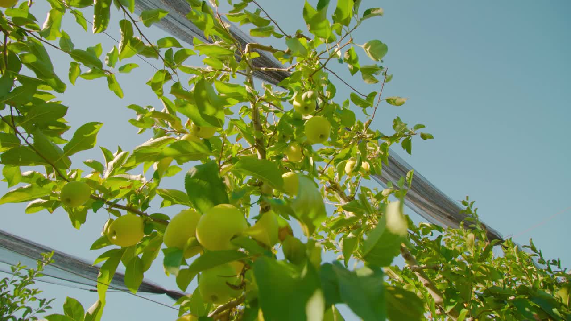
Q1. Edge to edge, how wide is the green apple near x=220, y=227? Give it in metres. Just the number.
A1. 0.072

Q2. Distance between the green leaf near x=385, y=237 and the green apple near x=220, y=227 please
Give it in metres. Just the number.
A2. 0.226

